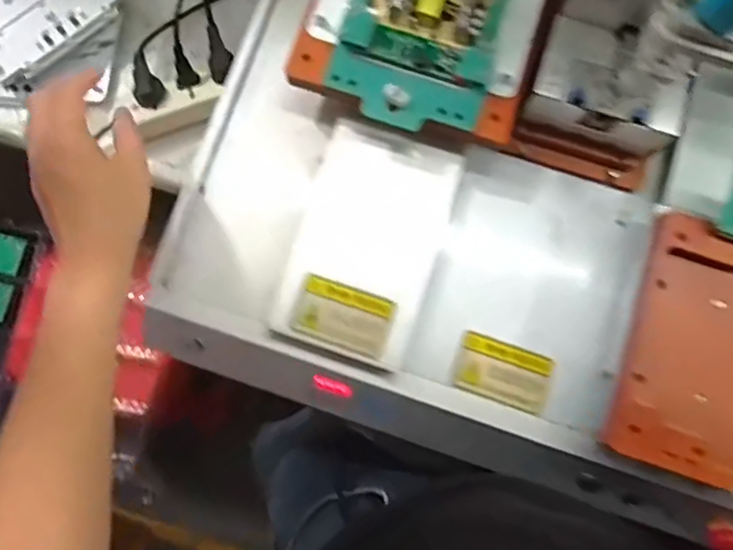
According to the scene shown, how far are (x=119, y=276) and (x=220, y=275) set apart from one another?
138 mm

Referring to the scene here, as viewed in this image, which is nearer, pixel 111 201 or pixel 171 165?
pixel 111 201

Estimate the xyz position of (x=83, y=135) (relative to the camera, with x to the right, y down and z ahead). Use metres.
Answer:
(-0.203, -0.100, 0.410)

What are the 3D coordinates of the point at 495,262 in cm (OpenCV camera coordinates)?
(11.7, -1.3, 54.6)

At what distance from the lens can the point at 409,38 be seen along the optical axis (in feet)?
1.627

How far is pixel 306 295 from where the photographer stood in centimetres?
51.5

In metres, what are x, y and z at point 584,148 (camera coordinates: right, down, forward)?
(0.199, -0.118, 0.543)

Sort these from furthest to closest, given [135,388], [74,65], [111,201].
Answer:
1. [135,388]
2. [74,65]
3. [111,201]

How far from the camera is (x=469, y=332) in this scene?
21.18 inches

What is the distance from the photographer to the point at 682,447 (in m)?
0.477

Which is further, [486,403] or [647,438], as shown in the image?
[486,403]

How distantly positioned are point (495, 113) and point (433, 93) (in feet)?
0.180

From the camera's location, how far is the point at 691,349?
497mm

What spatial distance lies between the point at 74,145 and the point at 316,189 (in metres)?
0.213

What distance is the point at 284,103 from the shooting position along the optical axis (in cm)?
55.8

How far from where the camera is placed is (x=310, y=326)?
0.512 meters

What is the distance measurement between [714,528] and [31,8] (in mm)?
878

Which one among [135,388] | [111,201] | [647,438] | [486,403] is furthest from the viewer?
[135,388]

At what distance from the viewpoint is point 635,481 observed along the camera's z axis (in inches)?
21.08

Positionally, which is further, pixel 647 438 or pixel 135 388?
pixel 135 388

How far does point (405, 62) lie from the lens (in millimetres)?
493

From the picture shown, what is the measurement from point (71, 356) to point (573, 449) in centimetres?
40.7

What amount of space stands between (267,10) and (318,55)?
11.6cm
